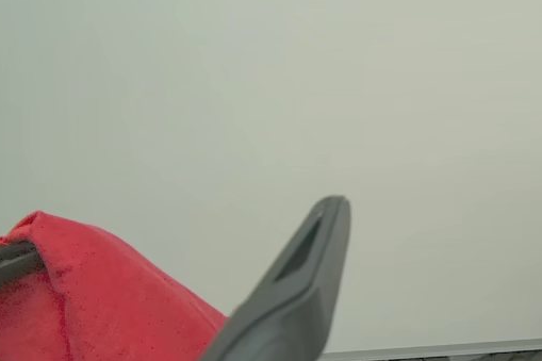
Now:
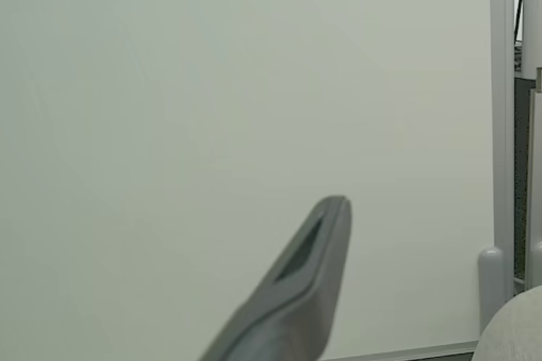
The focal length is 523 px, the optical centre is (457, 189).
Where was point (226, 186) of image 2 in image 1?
[374, 171]
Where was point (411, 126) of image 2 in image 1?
out of view
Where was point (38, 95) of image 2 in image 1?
[209, 86]
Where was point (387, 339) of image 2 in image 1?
[524, 326]
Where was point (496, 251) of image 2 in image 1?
out of view
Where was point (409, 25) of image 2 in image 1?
out of view
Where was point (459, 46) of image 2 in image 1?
out of view
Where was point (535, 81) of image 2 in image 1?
out of view
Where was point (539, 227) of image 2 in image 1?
out of view
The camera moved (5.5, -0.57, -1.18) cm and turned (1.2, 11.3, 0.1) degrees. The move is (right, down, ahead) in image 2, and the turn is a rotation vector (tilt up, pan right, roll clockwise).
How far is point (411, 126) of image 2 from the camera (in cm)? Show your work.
Match in image 1: out of view, so can't triangulate
Estimated depth ≈ 69.8 cm
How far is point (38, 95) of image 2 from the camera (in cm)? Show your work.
Match in image 1: (209, 86)
Lens distortion: too large to triangulate
Estimated depth ≈ 61.8 cm
